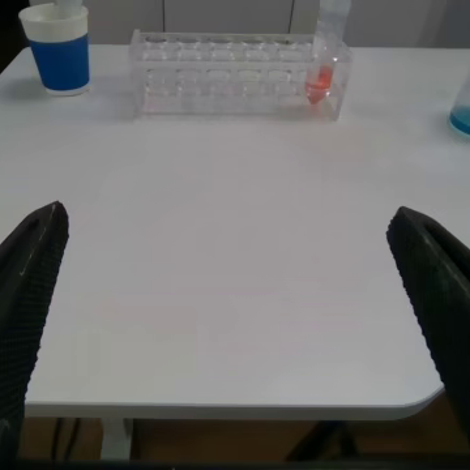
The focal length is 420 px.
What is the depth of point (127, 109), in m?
0.50
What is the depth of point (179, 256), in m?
0.32
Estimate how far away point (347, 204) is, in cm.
37.2
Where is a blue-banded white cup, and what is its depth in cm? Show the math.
Position in the image: (58, 34)
Edges: (32, 50), (88, 47)
Span in pixels = √((88 - 32)² + (50 - 47)²) = 56 px
True span ≈ 6.4 cm
Depth = focal length × true span / span in pixels = 420 × 6.4 / 56 = 48.0 cm
